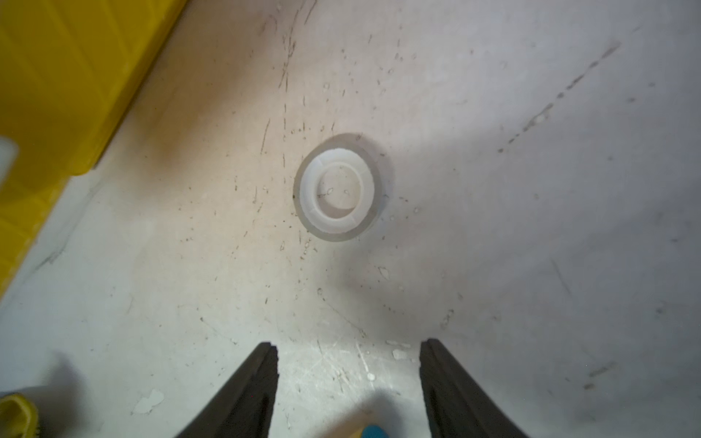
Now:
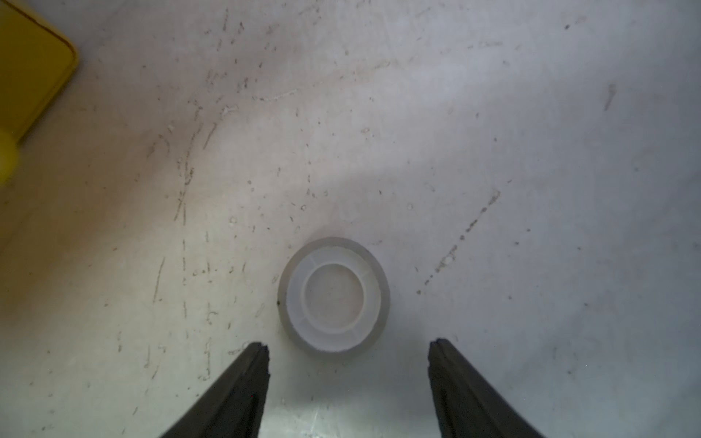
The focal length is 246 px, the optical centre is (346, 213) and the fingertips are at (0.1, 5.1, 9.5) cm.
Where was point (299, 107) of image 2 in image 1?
out of view
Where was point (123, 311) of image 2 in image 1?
[238, 160]
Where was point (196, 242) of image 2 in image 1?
[295, 105]
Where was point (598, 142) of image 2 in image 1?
out of view
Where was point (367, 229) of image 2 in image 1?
[452, 89]
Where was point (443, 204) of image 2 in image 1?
[543, 60]
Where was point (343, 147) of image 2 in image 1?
[436, 8]
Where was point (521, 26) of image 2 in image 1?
out of view
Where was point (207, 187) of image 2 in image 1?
[306, 57]
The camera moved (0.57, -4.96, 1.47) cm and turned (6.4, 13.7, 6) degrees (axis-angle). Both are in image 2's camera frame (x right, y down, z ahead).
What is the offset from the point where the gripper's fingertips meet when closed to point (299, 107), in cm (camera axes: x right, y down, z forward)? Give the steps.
Match in image 1: out of view, so can't triangulate
Depth by eye ≈ 12.2 cm
Right of the camera ≈ -2.3 cm
Down from the camera ≈ -4.9 cm
Offset = (right, down, depth) − fingertips = (-2.3, -4.9, 12.2) − (0.1, 5.1, 9.5) = (-2.4, -10.0, 2.7) cm
Between the fingers? no
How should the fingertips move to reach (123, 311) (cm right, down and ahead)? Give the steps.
Match in image 1: (238, 160)
Lens distortion: small, but non-square pixels can throw off triangulation
Depth by eye ≈ 11.9 cm
Right of the camera ≈ -10.8 cm
Down from the camera ≈ 4.4 cm
Offset = (right, down, depth) − fingertips = (-10.8, 4.4, 11.9) − (0.1, 5.1, 9.5) = (-10.9, -0.7, 2.4) cm
Between the fingers? no
